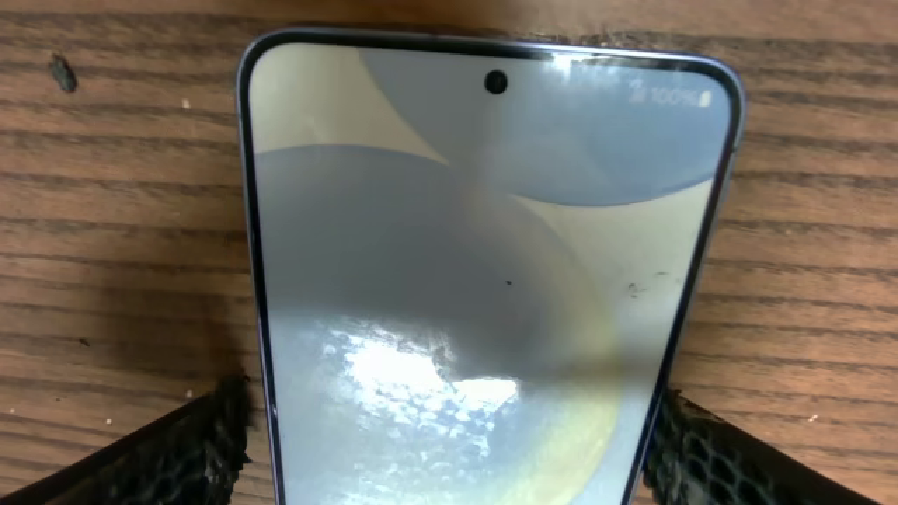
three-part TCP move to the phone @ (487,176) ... Right: 0.7 cm, up: 5.1 cm, forward: 0.2 cm
